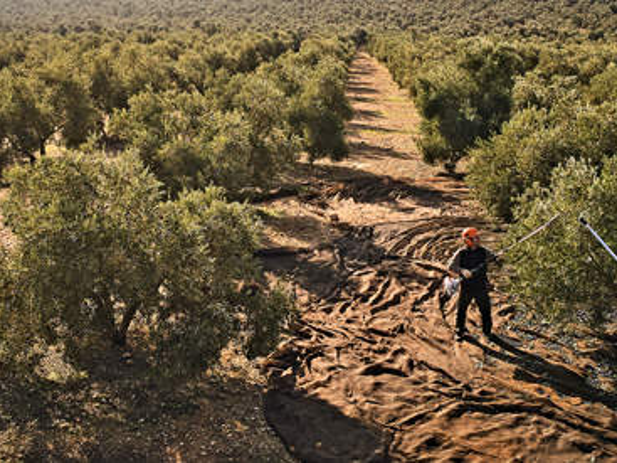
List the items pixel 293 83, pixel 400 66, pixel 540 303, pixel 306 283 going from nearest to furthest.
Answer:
1. pixel 540 303
2. pixel 306 283
3. pixel 293 83
4. pixel 400 66

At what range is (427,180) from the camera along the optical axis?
32502 mm

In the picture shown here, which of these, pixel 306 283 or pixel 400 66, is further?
pixel 400 66

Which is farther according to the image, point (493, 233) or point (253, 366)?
point (493, 233)

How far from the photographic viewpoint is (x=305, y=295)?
19157 mm

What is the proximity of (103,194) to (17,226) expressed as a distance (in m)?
1.96

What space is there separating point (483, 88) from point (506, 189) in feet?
41.0

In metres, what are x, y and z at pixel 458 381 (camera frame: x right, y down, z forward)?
(3.44, 3.48, 14.26)

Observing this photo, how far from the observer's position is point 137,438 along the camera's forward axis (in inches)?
474

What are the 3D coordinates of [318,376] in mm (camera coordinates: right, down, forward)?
(210, 3453, 14389)

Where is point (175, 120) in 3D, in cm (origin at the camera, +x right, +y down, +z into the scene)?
(-586, -487, 2595)

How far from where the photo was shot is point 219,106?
1457 inches

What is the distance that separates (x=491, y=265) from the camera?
20798 millimetres

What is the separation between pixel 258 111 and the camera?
31369mm

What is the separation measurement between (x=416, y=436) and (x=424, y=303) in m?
6.53

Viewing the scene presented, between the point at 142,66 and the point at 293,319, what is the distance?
39.2 meters

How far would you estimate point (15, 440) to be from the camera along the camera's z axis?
11815 mm

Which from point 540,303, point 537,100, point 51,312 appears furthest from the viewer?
point 537,100

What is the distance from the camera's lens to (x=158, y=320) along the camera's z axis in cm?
1305

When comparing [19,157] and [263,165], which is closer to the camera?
[263,165]

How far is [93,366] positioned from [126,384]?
4.09 feet

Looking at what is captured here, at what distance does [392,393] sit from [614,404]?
15.4 feet

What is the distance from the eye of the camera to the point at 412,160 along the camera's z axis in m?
38.2
